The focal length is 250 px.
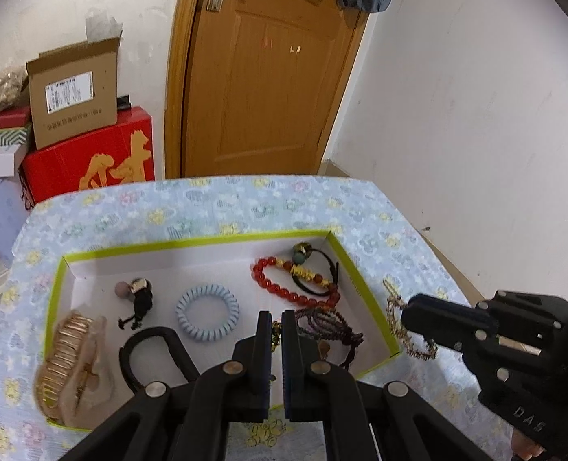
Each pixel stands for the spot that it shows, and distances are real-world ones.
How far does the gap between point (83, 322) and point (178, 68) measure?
820mm

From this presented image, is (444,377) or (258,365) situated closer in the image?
(258,365)

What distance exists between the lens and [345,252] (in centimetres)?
25.1

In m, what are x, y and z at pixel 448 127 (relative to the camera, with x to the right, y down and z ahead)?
(0.753, -0.489, 0.903)

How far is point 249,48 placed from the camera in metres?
0.724

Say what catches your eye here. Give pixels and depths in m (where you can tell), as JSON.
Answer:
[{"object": "dark purple bead strand", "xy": [328, 325]}, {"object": "clear pouch", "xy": [65, 360]}, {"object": "light blue coiled hair tie", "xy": [208, 313]}, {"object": "clasp", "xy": [397, 323], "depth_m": 0.136}, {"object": "black band", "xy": [149, 356]}]

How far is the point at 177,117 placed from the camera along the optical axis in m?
0.766

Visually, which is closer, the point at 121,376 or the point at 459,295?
the point at 121,376

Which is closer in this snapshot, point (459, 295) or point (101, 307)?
point (101, 307)

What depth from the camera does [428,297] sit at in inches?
4.91

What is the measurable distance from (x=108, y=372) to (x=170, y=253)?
0.120 m

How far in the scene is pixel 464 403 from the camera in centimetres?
16.9

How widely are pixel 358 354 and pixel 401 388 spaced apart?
0.150 m

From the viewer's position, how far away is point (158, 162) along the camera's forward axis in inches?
33.21

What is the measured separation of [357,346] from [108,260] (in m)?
0.234

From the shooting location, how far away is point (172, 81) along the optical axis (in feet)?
2.173

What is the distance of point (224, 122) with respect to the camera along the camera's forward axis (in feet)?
2.929

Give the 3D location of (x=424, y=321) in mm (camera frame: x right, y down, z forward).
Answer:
(78, 49, 116)
